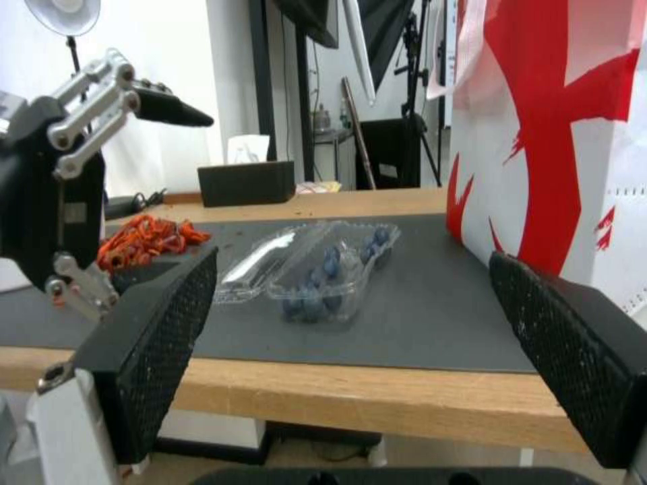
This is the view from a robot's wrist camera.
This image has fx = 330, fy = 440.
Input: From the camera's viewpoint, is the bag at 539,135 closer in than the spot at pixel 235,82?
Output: yes
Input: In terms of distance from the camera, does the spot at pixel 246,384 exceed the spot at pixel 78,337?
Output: no
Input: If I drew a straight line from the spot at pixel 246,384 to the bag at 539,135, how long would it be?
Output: about 271mm
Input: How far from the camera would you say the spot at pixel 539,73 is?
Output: about 248mm
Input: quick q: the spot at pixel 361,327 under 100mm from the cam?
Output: no
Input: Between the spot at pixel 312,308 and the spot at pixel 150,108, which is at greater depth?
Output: the spot at pixel 312,308
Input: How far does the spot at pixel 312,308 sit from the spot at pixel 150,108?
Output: about 183mm
